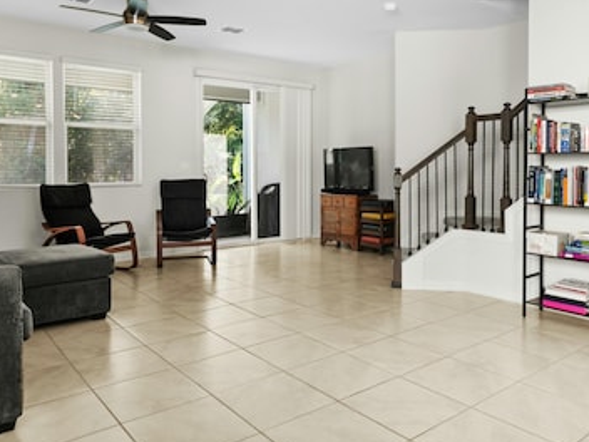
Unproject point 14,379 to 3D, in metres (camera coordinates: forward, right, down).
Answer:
(2.31, -1.19, 0.66)

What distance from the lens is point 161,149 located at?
6.45 meters

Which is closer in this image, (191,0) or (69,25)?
(191,0)

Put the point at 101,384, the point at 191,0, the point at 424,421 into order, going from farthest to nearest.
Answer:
the point at 191,0
the point at 101,384
the point at 424,421

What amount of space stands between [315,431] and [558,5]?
3.57m

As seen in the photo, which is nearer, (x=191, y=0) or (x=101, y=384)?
(x=101, y=384)

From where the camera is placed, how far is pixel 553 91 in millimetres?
3650

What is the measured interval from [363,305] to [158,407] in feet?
6.97

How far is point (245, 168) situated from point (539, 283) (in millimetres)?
4458

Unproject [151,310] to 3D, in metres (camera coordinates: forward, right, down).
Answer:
(4.16, -1.12, 0.69)

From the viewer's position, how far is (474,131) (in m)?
4.67

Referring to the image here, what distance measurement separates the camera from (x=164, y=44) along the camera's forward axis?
248 inches

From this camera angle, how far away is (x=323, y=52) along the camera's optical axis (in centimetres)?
681

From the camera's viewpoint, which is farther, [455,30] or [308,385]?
[455,30]

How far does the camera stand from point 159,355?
3194 millimetres

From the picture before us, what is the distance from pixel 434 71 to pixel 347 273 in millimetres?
2555

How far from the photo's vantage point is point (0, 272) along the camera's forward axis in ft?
7.48

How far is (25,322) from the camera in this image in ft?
8.92

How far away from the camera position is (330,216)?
7.15 m

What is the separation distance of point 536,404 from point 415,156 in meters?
3.84

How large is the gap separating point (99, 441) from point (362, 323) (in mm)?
2006

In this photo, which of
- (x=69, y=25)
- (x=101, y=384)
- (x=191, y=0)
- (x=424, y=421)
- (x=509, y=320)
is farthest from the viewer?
(x=69, y=25)

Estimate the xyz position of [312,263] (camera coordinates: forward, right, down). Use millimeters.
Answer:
(6029, 213, 474)
